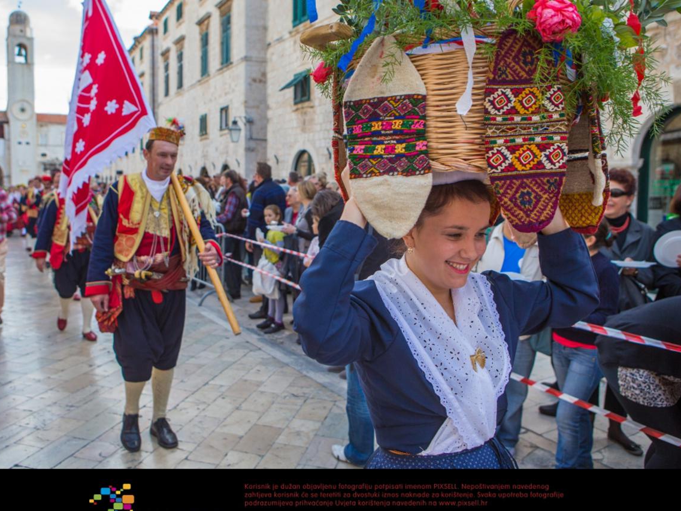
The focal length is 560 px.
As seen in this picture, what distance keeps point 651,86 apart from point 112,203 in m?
3.37

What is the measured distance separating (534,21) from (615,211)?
334cm

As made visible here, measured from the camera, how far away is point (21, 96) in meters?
60.0

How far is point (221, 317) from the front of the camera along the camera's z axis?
27.1 ft

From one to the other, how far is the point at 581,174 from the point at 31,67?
70.8 metres

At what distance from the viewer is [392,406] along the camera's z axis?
1.67 meters

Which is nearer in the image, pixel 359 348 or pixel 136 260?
pixel 359 348

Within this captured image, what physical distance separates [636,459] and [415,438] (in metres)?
3.11

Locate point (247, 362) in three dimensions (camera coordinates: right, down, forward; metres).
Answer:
(-1.03, 1.17, 6.09)

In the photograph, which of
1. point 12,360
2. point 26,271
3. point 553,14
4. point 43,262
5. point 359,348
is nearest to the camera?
point 553,14

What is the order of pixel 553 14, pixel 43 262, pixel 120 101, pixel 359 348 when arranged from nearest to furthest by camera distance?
1. pixel 553 14
2. pixel 359 348
3. pixel 120 101
4. pixel 43 262

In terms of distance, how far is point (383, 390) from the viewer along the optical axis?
65.5 inches

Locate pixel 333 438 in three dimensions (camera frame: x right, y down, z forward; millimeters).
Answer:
(-55, 1378, 4176)

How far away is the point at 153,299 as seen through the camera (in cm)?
393

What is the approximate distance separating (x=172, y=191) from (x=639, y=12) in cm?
325

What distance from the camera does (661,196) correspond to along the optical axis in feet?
28.7

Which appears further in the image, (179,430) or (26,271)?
(26,271)

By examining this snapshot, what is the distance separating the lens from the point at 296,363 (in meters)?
6.00

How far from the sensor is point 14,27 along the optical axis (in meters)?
58.1

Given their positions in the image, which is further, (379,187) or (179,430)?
(179,430)

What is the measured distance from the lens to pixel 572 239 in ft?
5.96

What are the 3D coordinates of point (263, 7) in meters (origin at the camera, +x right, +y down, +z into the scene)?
(-2.55, -8.22, 18.37)

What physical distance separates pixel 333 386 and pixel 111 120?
3.02 metres
